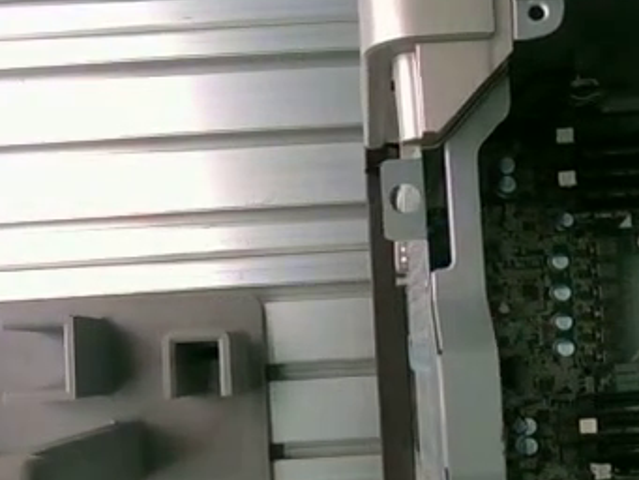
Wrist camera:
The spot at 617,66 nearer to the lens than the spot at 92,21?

Yep

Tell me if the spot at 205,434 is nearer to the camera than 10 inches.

Nope

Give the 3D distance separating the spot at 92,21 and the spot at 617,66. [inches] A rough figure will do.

About 10 inches

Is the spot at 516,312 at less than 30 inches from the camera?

Yep

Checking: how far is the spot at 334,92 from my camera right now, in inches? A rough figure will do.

About 15 inches

